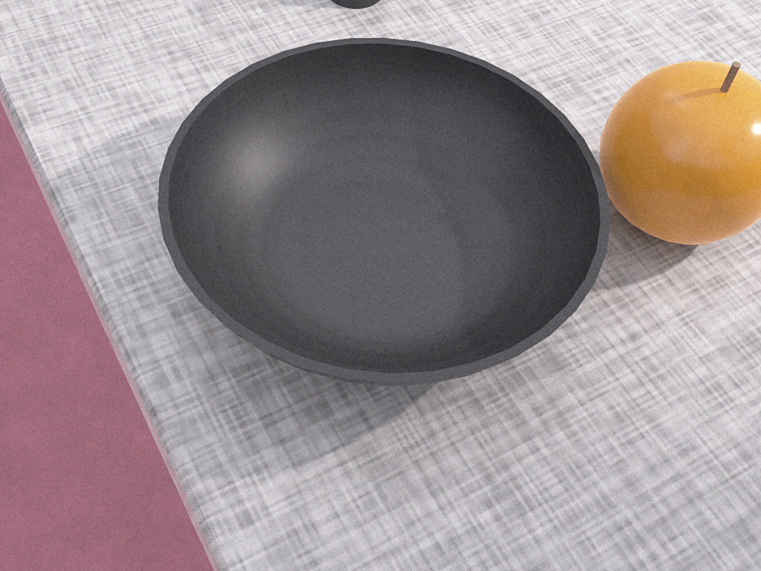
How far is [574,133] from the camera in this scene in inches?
11.78

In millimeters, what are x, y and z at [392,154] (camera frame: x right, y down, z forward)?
(4, -46, 326)

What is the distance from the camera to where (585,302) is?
0.302 meters

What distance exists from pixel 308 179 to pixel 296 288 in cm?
4.6

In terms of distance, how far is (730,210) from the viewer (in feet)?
0.933

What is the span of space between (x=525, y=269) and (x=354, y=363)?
6.7 centimetres

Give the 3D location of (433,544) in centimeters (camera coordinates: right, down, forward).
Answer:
(1.4, 7.0, 25.2)

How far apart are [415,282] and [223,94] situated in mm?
87

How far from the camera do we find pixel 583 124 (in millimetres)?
350

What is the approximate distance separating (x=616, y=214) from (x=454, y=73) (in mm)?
75

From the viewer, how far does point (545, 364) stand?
0.287m

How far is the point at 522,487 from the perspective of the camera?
263 millimetres

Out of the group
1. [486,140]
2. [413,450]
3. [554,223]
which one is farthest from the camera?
[486,140]

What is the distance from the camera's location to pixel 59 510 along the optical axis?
974 millimetres

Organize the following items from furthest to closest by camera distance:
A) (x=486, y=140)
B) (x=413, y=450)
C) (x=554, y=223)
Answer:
(x=486, y=140) → (x=554, y=223) → (x=413, y=450)

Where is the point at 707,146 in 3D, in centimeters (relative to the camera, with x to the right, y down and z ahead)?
(9.8, -4.2, 27.6)

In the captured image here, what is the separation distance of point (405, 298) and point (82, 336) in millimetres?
885

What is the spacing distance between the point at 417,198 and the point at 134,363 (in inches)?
4.31

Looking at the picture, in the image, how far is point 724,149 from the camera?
0.276m

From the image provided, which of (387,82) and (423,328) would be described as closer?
(423,328)

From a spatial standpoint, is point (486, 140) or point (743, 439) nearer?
point (743, 439)

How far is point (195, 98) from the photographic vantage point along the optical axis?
0.344 metres
